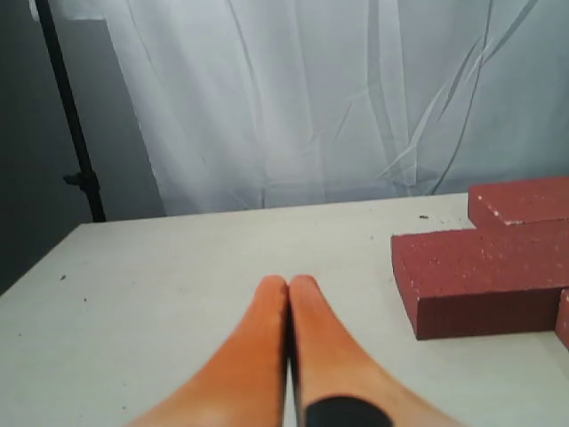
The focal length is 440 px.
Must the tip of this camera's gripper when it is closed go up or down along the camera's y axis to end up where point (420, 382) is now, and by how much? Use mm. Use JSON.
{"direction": "down", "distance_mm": 123}

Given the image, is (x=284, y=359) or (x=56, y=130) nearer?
(x=284, y=359)

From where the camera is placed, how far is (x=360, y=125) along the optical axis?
722 mm

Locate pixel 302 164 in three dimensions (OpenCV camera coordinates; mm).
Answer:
(34, -51, 750)

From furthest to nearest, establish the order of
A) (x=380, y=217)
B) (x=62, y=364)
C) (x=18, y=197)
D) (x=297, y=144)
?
(x=18, y=197) > (x=297, y=144) > (x=380, y=217) > (x=62, y=364)

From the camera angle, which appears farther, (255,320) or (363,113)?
(363,113)

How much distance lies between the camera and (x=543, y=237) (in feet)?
1.492

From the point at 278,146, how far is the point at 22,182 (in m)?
0.499

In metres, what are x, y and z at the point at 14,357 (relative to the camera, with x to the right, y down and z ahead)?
(-0.274, 0.167, 0.451)

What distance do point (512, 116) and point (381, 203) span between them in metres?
0.251

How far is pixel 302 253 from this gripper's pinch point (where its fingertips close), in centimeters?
45.9

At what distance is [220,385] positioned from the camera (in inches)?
2.69

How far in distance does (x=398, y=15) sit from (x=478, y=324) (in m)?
0.460

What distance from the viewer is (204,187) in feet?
2.570

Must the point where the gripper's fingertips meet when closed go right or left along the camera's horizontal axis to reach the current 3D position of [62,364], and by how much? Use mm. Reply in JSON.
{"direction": "left", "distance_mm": 217}

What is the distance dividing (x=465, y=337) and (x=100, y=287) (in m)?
0.424

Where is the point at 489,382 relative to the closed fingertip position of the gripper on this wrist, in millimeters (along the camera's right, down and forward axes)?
(164, 120, 235)

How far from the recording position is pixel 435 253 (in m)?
0.452

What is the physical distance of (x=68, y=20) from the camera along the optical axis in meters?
0.708

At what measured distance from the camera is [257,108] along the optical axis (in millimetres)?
722

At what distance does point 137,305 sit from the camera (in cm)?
50.9

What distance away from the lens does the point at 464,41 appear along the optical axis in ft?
2.183

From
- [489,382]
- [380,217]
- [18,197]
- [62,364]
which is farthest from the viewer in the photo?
[18,197]

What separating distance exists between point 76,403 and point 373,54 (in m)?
0.588

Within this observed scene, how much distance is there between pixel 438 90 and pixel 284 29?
0.261 m

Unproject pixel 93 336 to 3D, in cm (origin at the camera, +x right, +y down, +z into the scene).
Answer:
(-20.0, 15.1, 46.6)

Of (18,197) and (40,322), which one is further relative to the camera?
(18,197)
